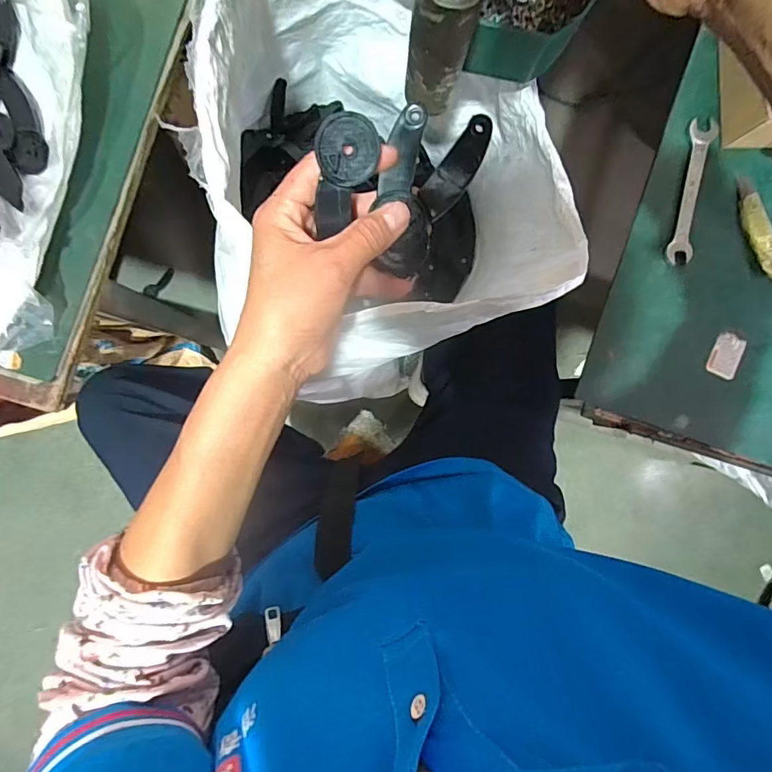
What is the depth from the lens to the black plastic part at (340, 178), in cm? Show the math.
Edge pixels: (338, 111), (338, 234)
True size across the view ≈ 6.6 cm
Size in pixels = 234 - 111 = 123 px
Focal length ≈ 480 px
Depth = focal length · true size / size in pixels = 480 · 6.6 / 123 = 25.8 cm
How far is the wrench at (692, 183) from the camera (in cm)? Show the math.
Edge pixels: (709, 119), (681, 265)
True size across the view ≈ 13.6 cm
Size in pixels = √((709 - 681)² + (265 - 119)²) = 149 px
Depth = focal length · true size / size in pixels = 480 · 13.6 / 149 = 43.8 cm
